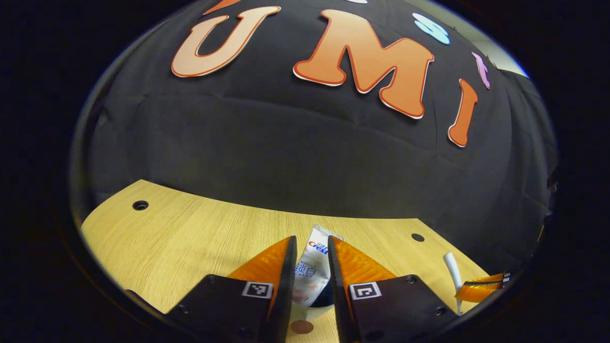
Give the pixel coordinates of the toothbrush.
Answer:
[453, 273]

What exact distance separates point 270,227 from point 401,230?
0.451 metres

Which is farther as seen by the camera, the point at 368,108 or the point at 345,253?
the point at 368,108

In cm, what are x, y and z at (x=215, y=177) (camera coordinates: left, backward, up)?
(24.9, -40.5, -1.7)

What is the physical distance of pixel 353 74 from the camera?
0.304 metres

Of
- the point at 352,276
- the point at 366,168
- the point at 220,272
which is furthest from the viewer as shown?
the point at 366,168

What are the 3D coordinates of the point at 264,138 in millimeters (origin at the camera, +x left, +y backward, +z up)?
(94, -367, 87)

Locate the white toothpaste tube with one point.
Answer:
(313,265)

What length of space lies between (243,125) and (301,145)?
0.148 m

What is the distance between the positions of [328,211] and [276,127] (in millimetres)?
318

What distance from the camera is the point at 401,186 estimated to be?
46.2 cm

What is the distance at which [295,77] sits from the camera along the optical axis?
305mm

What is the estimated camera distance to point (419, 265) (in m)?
0.299

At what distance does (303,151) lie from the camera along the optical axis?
391mm

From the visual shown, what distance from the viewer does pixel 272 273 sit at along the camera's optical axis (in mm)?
82

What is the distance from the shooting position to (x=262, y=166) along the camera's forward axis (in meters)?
0.400

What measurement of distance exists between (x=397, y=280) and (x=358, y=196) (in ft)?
1.407

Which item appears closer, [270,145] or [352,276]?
[352,276]

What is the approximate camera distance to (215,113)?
325mm
